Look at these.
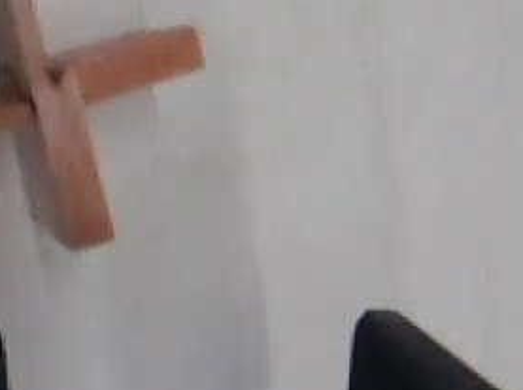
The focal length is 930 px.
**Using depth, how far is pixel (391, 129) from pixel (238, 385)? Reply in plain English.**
In the real scene, pixel (391, 129) and pixel (238, 385) are separated by 0.055 m, point to point.

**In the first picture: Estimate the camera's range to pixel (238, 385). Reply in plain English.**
From the look of it, pixel (238, 385) is 0.169 m from the camera.

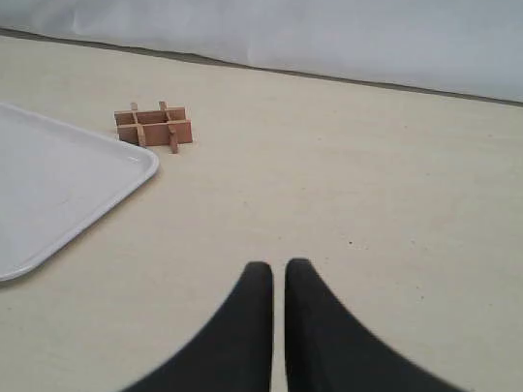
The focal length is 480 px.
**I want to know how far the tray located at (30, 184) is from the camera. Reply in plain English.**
The tray located at (30, 184) appears at a camera distance of 0.441 m.

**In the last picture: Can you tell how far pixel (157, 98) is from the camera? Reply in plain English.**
The distance from the camera to pixel (157, 98) is 0.597 m.

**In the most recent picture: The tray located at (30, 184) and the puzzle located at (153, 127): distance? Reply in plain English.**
The straight-line distance between the tray located at (30, 184) and the puzzle located at (153, 127) is 0.129 m.

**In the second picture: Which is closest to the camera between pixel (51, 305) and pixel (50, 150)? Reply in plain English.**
When pixel (51, 305) and pixel (50, 150) are compared by distance to the camera, the closer is pixel (51, 305).

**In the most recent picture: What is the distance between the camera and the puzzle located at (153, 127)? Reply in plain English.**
The camera's distance to the puzzle located at (153, 127) comes out to 0.496 m.

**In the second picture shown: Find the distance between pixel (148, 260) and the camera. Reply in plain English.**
The estimated depth of pixel (148, 260) from the camera is 0.373 m.

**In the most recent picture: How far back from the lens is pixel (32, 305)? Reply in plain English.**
Along the camera's viewing axis, pixel (32, 305) is 0.333 m out.

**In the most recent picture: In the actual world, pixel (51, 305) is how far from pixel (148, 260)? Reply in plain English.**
Pixel (148, 260) lies at a distance from pixel (51, 305) of about 0.074 m.

